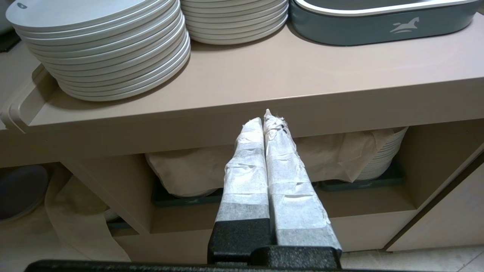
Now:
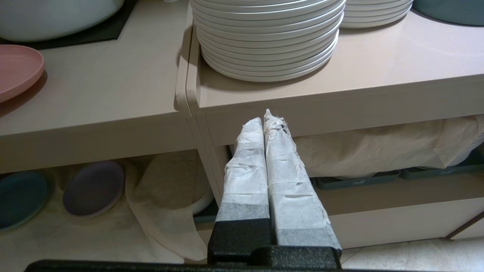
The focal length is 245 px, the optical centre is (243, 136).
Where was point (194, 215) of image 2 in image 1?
[108, 221]
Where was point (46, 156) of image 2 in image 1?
out of view
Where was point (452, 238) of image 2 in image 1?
[389, 250]
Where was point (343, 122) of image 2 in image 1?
[183, 140]
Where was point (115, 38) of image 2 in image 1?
[6, 51]
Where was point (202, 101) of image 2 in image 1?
[34, 119]
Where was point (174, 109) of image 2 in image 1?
[4, 127]
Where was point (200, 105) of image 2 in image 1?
[29, 124]
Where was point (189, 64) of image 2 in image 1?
[33, 82]
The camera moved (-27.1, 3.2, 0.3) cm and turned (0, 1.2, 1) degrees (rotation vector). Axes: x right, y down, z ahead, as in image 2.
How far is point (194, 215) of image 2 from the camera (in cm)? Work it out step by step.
In image 1: (108, 221)
Lens distortion: small
With the camera's turn undone = (108, 221) rotated by (0, -1.2, -1) degrees = (103, 224)
Shift in x = 103 − 194 = -91 px
Pixels from centre = 103 − 243 = -140 px
Depth = (focal length × move right − pixels from centre × move ahead) ÷ shift = (245 × (-27.1) − (-140) × 0.3) ÷ (-91) = (-6639.5 − (-42)) ÷ (-91) = -6597.5 ÷ (-91) = 72.5 cm
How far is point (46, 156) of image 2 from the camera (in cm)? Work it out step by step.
In image 1: out of view, so can't triangulate
Depth by eye ≈ 40.4 cm
